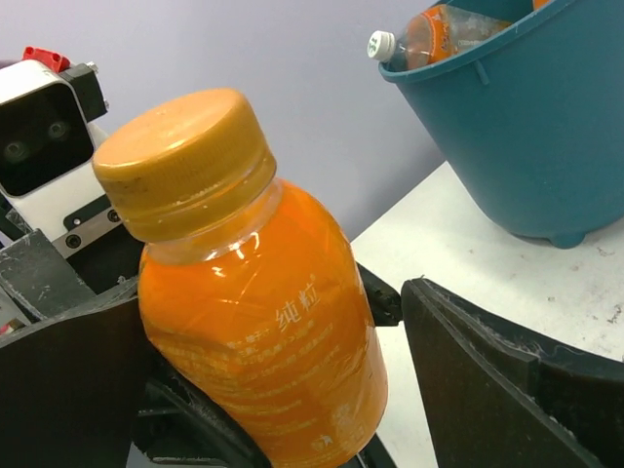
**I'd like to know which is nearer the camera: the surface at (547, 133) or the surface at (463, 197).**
The surface at (547, 133)

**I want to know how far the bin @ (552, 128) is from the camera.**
40.1 cm

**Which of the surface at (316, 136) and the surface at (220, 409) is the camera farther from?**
The surface at (316, 136)

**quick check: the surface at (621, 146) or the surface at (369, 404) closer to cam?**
The surface at (369, 404)

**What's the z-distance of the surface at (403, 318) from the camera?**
15.2 cm

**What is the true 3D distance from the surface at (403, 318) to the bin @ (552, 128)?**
33.8 cm

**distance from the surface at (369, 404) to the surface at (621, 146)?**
42.8 cm

